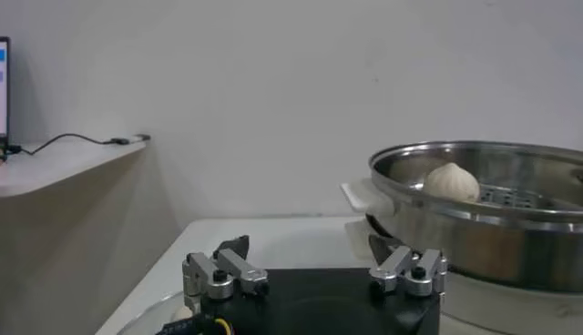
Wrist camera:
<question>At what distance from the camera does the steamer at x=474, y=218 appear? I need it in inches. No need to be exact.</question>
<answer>Approximately 10 in.</answer>
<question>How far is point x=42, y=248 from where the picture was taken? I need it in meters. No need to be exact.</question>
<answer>Approximately 0.82 m.</answer>
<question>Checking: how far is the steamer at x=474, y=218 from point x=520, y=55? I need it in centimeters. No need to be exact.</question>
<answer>Approximately 57 cm.</answer>
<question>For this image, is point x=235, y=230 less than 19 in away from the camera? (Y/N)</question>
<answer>N.</answer>
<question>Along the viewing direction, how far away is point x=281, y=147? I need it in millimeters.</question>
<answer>Approximately 708 mm.</answer>
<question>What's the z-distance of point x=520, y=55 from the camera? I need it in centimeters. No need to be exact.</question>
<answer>Approximately 62 cm.</answer>
